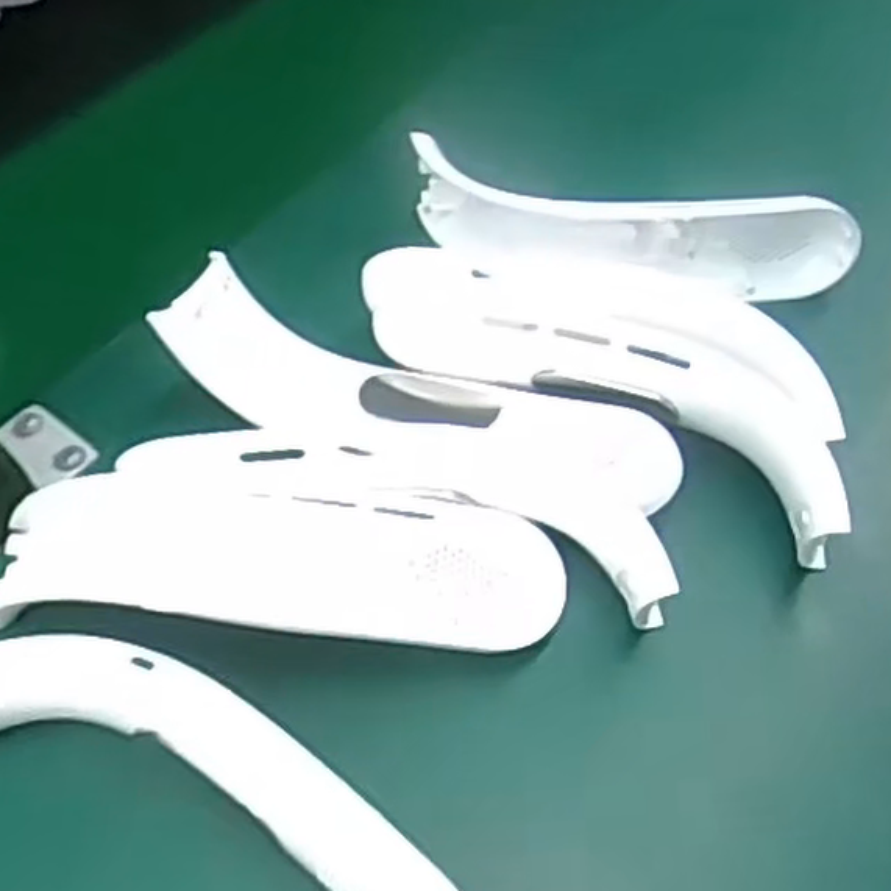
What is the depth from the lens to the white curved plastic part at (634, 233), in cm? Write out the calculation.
Edges: (422, 190), (856, 262)
Physical span across the line of sight: about 19.5 cm
Apparent span = sqrt((856 - 422)^2 + (262 - 190)^2) = 440 px
Focal length: about 1090 px
Depth = focal length * physical span / apparent span = 1090 * 19.5 / 440 = 48.3 cm
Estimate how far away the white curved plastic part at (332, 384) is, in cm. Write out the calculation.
Edges: (153, 311), (664, 505)
Physical span across the line of sight: about 20.8 cm
Apparent span = sqrt((664 - 153)^2 + (505 - 311)^2) = 547 px
Depth = focal length * physical span / apparent span = 1090 * 20.8 / 547 = 41.4 cm
